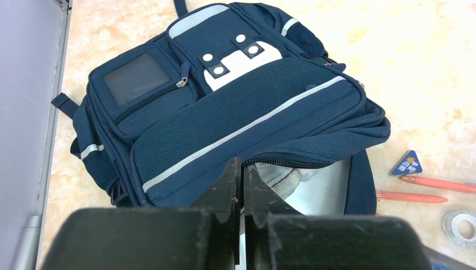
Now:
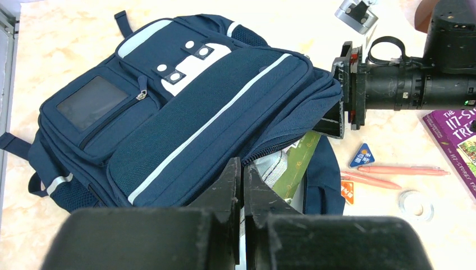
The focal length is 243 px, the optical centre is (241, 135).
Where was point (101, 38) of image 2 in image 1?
[145, 17]
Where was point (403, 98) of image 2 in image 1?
moved
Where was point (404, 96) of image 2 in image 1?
moved
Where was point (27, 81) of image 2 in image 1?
[76, 57]
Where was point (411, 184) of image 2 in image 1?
[462, 201]
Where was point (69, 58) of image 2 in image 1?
[114, 36]
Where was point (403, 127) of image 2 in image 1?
[462, 137]
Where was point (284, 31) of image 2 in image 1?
[334, 19]
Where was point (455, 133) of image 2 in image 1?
out of view
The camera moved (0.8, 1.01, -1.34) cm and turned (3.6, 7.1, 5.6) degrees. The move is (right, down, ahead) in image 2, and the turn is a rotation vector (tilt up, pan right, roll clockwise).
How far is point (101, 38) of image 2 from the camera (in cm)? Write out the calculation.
Match in image 1: (145, 17)
Lens distortion: small
Corrected for the turn = (145, 17) rotated by (-3.6, -7.1, -5.6) degrees = (101, 40)
Parallax in y = 40 − 38 = 2 px, too small to triangulate
Depth by eye ≈ 48.6 cm
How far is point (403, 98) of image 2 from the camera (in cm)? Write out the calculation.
Match in image 1: it moved, so can't triangulate
Depth by eye ≈ 27.2 cm
